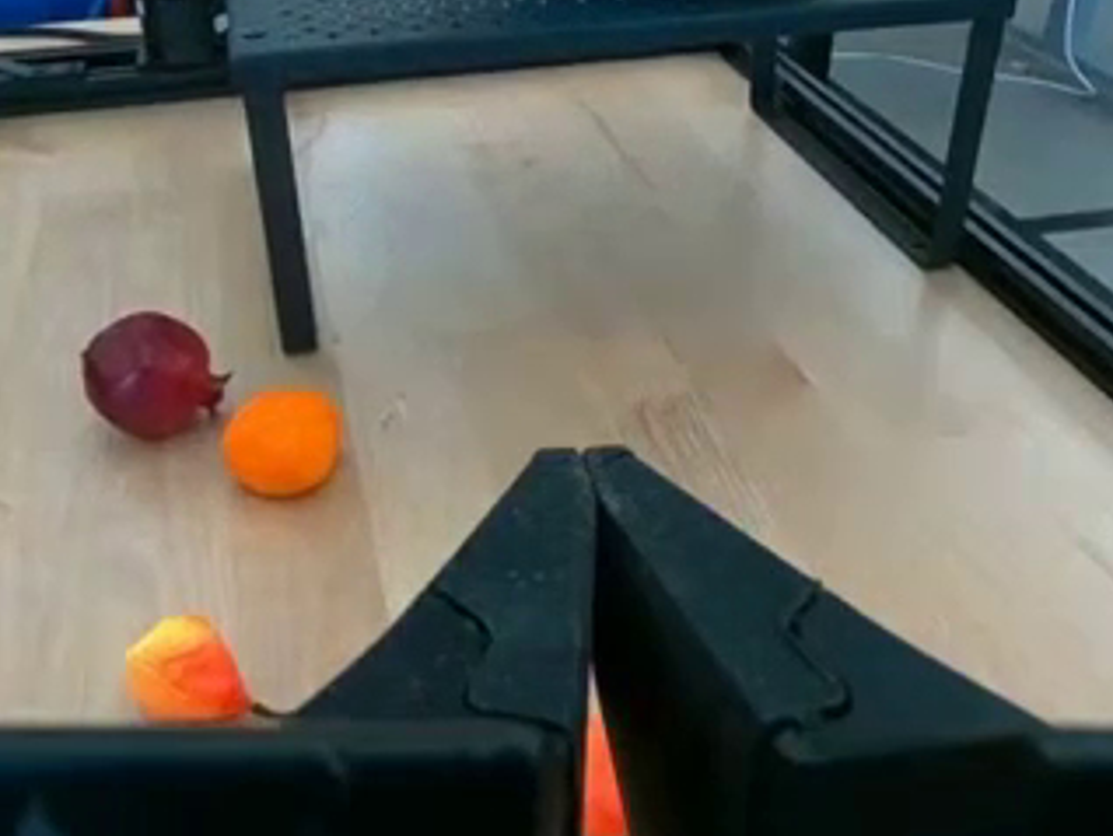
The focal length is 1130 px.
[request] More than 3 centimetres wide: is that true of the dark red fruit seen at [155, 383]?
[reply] Yes
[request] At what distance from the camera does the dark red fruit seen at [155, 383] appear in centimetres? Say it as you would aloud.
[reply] Forty-two centimetres
